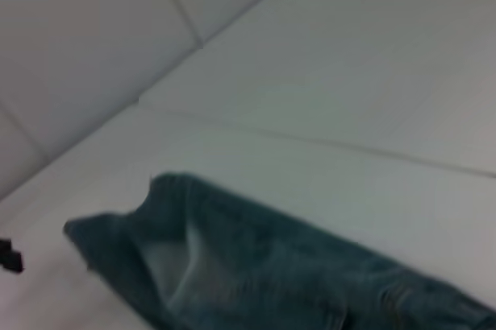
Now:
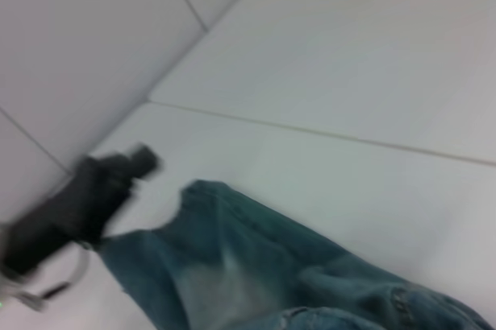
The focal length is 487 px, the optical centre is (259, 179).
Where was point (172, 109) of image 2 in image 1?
[159, 108]
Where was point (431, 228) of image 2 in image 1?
[390, 220]
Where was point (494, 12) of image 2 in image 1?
[467, 36]
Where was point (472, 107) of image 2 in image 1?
[438, 117]
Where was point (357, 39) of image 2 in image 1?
[340, 54]
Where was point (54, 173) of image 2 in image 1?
[36, 160]
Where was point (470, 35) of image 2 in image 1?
[443, 55]
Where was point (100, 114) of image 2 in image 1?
[88, 108]
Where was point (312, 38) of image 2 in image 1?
[299, 51]
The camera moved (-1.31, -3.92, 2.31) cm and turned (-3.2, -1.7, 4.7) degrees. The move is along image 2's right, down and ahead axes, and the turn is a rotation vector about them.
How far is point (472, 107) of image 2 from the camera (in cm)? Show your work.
Same point in image 1: (438, 117)
Lens distortion: small
With the camera's turn undone = (438, 117) rotated by (3.2, 1.7, -4.7) degrees = (449, 73)
Parallax in y = 73 - 107 = -34 px
Pixels from centre = 73 - 179 = -106 px
Depth = (focal length * move down - pixels from centre * move ahead) / parallax = (487 * (-3.92) - (-106) * 2.31) / (-34) = (-1909.04 - (-244.86)) / (-34) = -1664.18 / (-34) = 48.9 cm
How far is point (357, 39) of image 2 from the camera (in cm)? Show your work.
Same point in image 1: (340, 54)
Lens distortion: small
With the camera's turn undone = (340, 54) rotated by (3.2, 1.7, -4.7) degrees = (344, 17)
Parallax in y = 17 - 39 = -22 px
Pixels from centre = 17 - 179 = -162 px
Depth = (focal length * move down - pixels from centre * move ahead) / parallax = (487 * (-3.92) - (-162) * 2.31) / (-22) = (-1909.04 - (-374.22)) / (-22) = -1534.82 / (-22) = 69.8 cm
